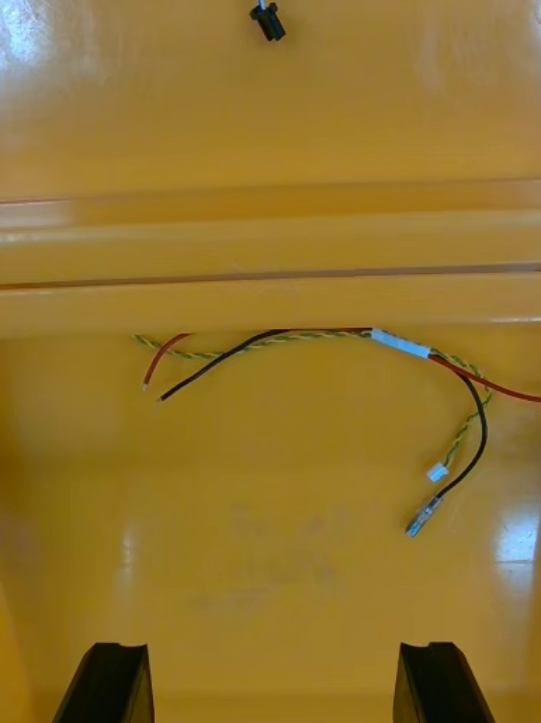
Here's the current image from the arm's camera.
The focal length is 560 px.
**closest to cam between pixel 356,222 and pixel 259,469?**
pixel 356,222

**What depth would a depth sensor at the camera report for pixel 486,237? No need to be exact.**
approximately 15 centimeters

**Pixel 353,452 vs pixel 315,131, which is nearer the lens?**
pixel 315,131

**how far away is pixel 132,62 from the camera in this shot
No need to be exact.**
approximately 20 centimeters

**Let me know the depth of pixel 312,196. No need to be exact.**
approximately 20 centimeters

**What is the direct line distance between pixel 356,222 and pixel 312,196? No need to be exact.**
approximately 5 centimeters

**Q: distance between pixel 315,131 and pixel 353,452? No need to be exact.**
approximately 13 centimeters

